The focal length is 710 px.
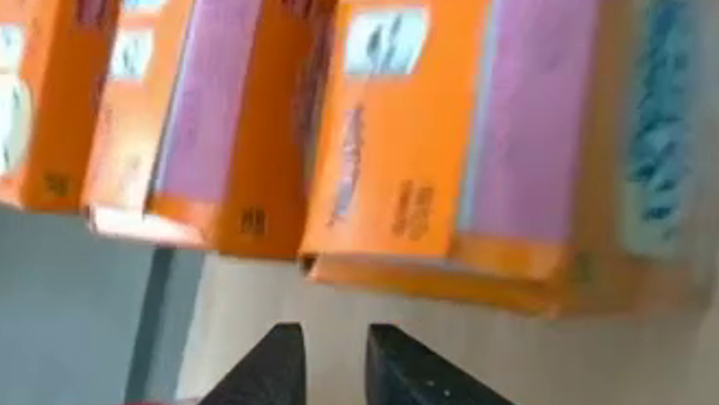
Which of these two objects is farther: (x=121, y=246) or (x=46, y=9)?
(x=121, y=246)

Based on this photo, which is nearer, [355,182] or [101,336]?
[355,182]

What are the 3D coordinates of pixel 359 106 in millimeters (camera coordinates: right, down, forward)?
(0, -14, 104)

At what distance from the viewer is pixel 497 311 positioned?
0.22 m

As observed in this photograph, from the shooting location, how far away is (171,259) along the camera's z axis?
163.1 cm

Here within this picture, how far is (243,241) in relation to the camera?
12.7 cm

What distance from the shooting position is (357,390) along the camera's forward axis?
9.49 inches

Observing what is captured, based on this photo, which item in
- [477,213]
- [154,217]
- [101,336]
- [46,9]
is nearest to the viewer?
[477,213]

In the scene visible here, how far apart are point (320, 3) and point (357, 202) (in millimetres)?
50

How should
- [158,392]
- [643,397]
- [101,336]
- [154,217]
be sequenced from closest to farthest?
[154,217], [643,397], [158,392], [101,336]

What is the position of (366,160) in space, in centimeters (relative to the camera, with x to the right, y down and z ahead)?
(0.1, -0.6, 10.2)

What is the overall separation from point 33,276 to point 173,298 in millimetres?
608

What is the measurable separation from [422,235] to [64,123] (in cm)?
10.7

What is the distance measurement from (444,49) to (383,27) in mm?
11

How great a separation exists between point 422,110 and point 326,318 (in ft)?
0.54

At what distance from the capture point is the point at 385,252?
3.85 inches

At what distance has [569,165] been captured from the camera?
9.1 centimetres

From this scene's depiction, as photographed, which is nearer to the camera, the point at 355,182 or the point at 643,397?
the point at 355,182

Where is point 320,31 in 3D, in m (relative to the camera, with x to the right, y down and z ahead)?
(-0.008, -0.032, 0.135)

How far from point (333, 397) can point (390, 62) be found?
0.554 ft

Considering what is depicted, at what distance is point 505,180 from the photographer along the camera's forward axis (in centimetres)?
9.3

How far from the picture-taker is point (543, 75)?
93mm

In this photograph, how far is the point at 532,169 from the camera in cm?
9.2
